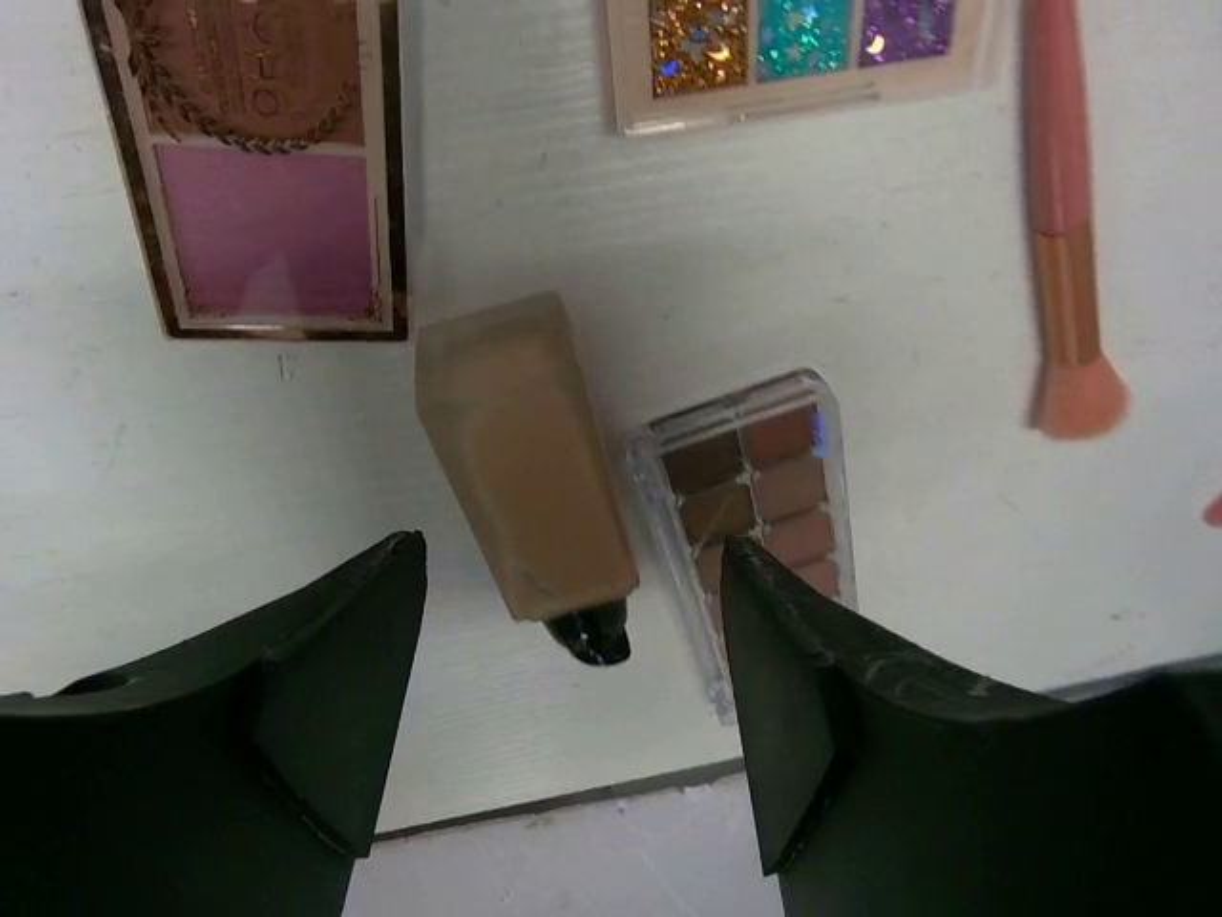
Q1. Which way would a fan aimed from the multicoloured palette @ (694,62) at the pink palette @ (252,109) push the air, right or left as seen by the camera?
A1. Left

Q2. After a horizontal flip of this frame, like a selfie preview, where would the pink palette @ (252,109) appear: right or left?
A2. Right

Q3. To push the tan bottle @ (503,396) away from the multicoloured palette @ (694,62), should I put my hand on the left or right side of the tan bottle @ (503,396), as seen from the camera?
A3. Right

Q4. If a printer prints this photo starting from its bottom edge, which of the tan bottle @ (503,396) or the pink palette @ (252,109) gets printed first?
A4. The tan bottle

